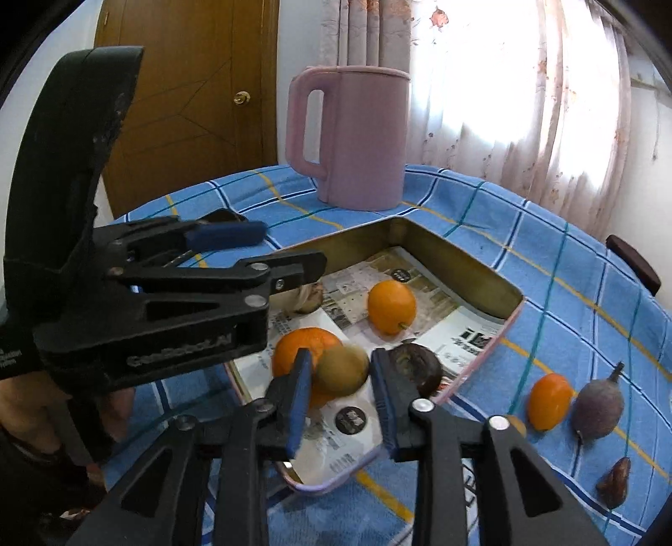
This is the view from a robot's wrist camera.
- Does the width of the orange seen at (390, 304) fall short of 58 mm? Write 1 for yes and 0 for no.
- 1
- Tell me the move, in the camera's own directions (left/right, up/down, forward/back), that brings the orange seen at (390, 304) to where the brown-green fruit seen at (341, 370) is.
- Left by 35 mm, down by 25 mm, back by 67 mm.
